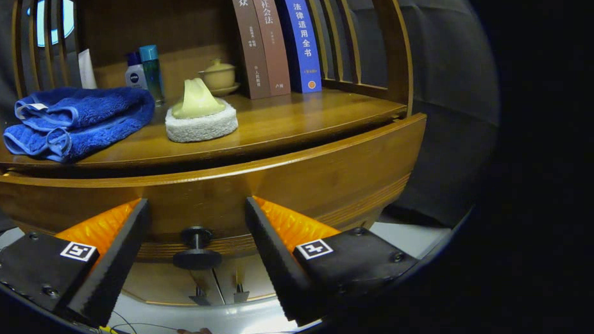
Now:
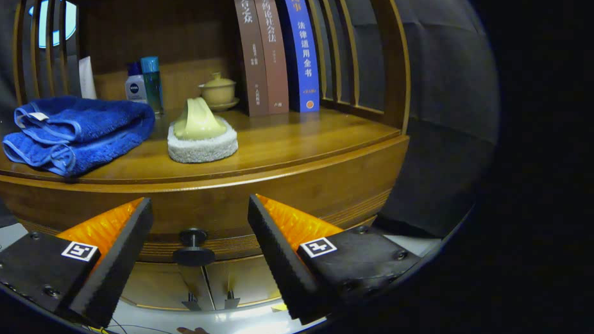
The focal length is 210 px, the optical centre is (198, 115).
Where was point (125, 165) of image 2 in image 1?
[123, 148]
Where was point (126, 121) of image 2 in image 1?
[125, 106]
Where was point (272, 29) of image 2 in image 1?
[269, 12]
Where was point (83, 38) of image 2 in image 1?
[81, 33]
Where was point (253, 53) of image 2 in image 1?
[250, 35]
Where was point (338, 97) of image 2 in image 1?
[340, 77]
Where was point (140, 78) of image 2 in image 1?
[139, 67]
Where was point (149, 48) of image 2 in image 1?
[148, 39]
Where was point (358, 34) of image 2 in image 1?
[356, 17]
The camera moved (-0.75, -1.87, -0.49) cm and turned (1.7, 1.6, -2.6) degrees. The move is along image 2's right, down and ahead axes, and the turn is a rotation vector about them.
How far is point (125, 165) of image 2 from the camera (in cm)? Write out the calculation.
Match in image 1: (123, 148)
Lens distortion: too large to triangulate
Depth by eye: about 20.2 cm
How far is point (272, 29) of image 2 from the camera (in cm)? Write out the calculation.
Match in image 1: (269, 12)
Lens distortion: too large to triangulate
Depth by eye: about 31.0 cm
